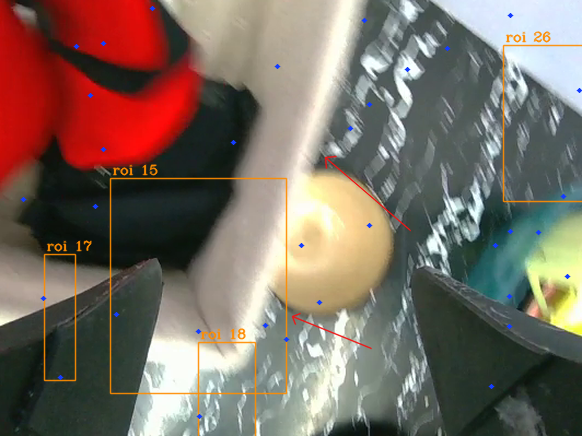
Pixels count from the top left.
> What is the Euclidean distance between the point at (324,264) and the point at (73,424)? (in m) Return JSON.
{"estimate_m": 0.329}
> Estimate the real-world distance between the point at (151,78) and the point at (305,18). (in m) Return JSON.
{"estimate_m": 0.106}
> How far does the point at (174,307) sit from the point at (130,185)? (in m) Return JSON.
{"estimate_m": 0.089}
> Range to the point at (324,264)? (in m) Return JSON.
{"estimate_m": 0.409}
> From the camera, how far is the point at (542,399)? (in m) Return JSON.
{"estimate_m": 0.072}
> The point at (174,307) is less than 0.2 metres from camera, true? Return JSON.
{"estimate": false}
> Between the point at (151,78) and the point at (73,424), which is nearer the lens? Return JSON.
{"estimate": "point at (73,424)"}
